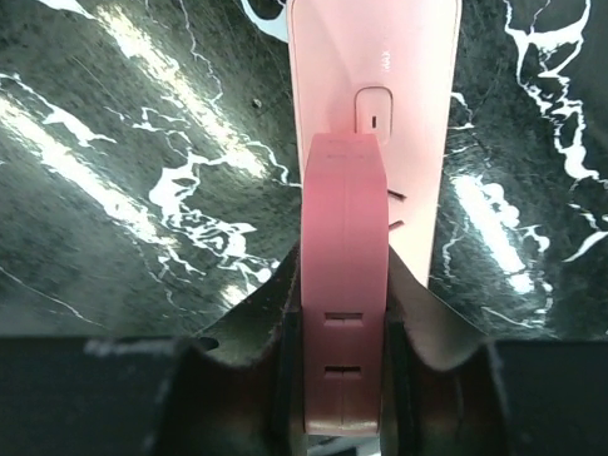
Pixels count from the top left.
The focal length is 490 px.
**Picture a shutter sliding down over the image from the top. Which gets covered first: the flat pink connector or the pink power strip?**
The pink power strip

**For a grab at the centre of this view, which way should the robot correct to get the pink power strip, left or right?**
Right

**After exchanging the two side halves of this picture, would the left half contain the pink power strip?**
Yes

